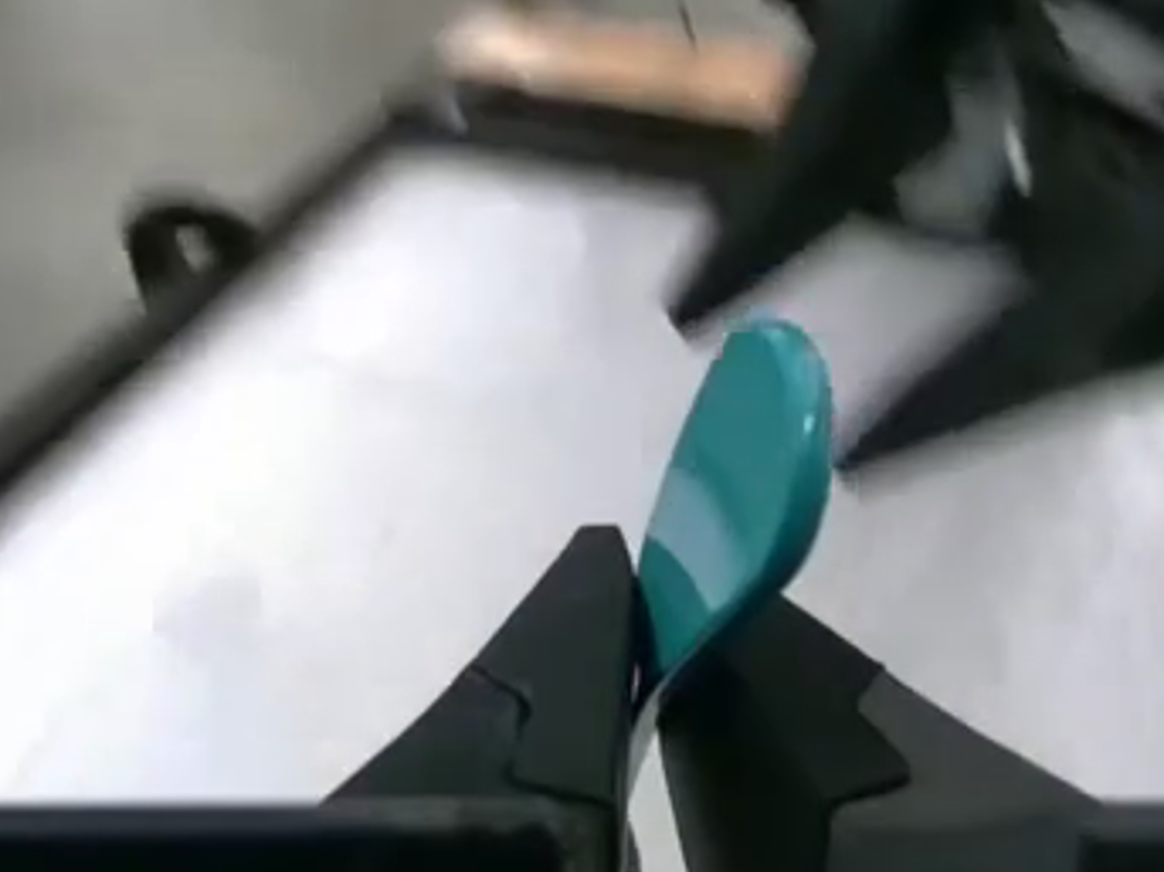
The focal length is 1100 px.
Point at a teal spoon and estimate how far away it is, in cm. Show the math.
Pixel: (741, 507)
Opposite edges: (681, 668), (802, 333)
Size in the image = √((802 − 681)² + (668 − 333)²) = 356 px
Physical size ≈ 2.6 cm
Distance = focal length × physical size / size in the image = 1100 × 2.6 / 356 = 8.0 cm
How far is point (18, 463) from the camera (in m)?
0.456
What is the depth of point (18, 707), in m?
0.374
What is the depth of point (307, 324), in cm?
52.7
